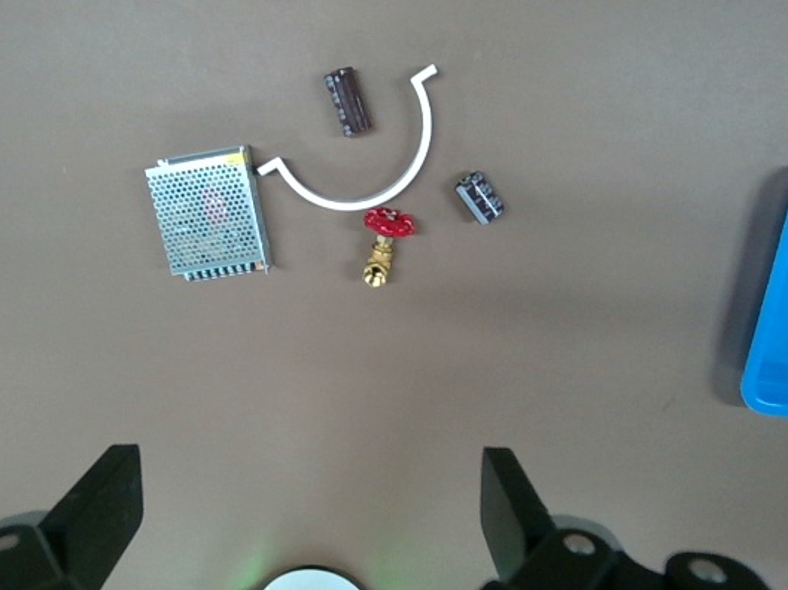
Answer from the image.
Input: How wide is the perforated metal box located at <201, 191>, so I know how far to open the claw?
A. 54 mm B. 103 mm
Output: B.
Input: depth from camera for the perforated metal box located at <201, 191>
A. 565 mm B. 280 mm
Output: A.
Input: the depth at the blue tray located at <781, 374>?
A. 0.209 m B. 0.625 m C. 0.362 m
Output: B.
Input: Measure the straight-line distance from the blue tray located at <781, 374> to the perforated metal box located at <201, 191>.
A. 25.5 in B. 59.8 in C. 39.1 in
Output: A.
